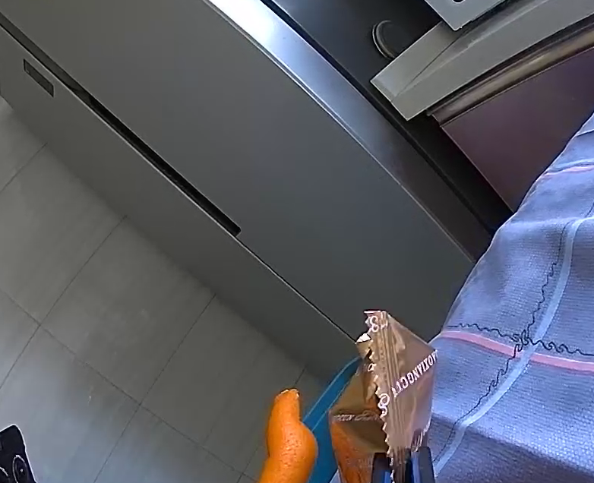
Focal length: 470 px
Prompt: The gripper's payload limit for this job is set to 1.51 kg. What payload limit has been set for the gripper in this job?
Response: The gripper's payload limit is set to 1.51 kg.

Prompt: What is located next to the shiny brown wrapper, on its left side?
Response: A bright orange object is next to the wrapper on its left side.

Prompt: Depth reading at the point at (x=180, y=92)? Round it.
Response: 0.80 m

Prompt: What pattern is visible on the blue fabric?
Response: Pink and light blue crossing stripes

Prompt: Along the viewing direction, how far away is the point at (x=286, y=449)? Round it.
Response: 0.19 m

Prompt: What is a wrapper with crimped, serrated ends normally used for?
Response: It is normally used to enclose and protect a small item, such as a piece of food.

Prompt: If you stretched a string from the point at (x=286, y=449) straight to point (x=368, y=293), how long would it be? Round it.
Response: 0.78 m

